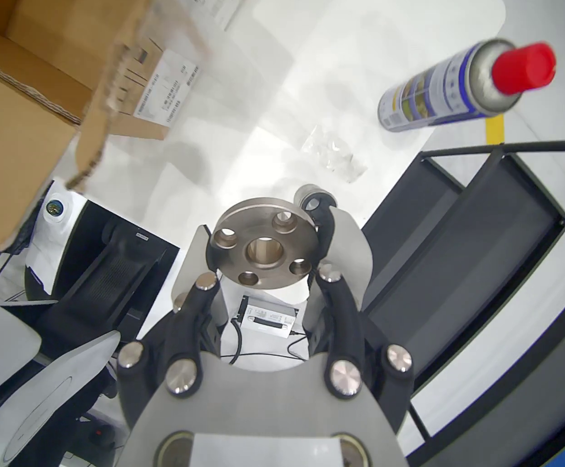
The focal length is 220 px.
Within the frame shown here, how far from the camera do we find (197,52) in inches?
9.71

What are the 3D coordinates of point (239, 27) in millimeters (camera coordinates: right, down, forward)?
(-58, -279, 270)

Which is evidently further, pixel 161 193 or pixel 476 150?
pixel 476 150

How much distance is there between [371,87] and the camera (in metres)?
0.30

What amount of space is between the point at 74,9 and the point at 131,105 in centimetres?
24.1

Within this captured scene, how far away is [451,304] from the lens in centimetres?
68.8

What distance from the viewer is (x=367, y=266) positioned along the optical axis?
3.77 inches

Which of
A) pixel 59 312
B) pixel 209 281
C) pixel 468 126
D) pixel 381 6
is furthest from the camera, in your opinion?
pixel 468 126

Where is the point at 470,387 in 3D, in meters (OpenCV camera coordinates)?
(1.295, 1.056, 1.427)

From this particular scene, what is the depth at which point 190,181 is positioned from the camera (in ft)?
1.10

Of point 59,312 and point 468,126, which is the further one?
point 468,126

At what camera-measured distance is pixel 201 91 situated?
294mm

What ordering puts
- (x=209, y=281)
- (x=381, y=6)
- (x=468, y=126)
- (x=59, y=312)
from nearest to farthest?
(x=209, y=281)
(x=381, y=6)
(x=59, y=312)
(x=468, y=126)

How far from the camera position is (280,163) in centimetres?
33.2

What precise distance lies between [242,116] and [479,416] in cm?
59.0

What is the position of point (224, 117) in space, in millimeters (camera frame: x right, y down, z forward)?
(-87, -169, 307)

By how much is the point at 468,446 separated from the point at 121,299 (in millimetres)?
891

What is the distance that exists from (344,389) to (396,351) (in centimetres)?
2.7

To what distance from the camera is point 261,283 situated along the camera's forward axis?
12.2 centimetres

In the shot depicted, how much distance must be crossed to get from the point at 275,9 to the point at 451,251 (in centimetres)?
71.2

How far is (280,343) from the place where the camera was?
1.18 m

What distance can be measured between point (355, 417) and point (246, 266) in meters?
0.08

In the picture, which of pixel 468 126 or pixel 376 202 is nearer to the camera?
pixel 376 202
